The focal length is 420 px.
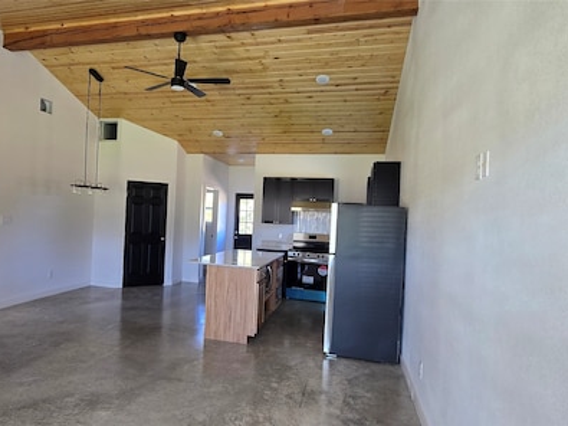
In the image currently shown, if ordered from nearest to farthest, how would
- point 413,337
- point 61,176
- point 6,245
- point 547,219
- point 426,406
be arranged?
point 547,219, point 426,406, point 413,337, point 6,245, point 61,176

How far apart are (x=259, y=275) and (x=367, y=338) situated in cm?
130

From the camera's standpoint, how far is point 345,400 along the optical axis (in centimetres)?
327

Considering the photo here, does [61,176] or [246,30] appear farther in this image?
[61,176]

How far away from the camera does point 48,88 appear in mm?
5835

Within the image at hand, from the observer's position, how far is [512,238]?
1.56m

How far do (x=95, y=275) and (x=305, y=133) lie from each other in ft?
14.7

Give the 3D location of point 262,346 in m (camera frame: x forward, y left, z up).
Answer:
(4.50, 0.24, -1.42)

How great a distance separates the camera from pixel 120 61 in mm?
5293

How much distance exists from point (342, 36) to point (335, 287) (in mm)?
2615

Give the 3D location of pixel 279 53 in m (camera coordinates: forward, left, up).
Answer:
(4.87, 0.07, 1.83)

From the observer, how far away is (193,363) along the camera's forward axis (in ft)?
12.5

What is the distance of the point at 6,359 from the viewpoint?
11.7 ft

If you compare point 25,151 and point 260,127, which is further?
point 260,127

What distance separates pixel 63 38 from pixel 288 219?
15.0 ft

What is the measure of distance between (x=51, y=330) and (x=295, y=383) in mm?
2888

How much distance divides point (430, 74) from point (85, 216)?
602cm

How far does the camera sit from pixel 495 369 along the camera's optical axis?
1.65m

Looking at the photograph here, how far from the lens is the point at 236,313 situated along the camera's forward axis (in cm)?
456

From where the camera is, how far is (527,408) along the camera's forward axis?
1363 millimetres

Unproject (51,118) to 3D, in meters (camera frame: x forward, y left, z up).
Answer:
(5.95, 3.48, 1.41)

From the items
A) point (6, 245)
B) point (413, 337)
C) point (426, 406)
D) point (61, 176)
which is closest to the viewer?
point (426, 406)

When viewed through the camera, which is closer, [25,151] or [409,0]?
[409,0]
